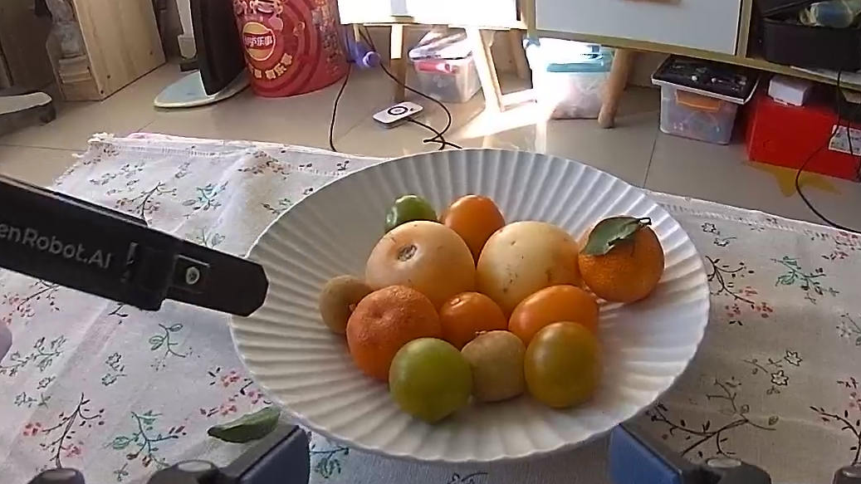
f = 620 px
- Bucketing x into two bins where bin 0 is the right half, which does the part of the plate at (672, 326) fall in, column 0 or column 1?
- Column 0.
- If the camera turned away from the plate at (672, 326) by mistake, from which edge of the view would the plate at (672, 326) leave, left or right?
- Right.
